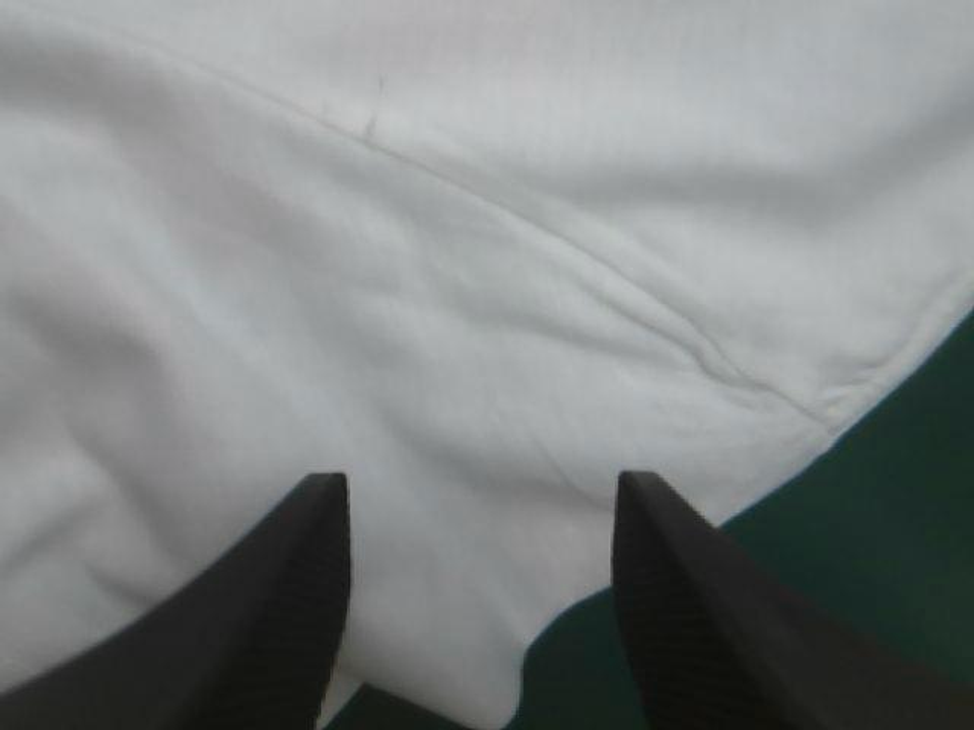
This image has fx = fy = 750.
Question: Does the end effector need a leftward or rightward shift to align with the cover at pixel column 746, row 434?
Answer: Hmm, right.

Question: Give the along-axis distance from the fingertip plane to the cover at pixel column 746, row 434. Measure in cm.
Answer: 4.1 cm or so.

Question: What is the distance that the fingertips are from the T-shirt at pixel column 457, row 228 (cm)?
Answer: Close to 5.9 cm.

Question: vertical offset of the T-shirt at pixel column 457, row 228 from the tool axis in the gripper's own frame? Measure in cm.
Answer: The gripper should go 3.8 cm up.

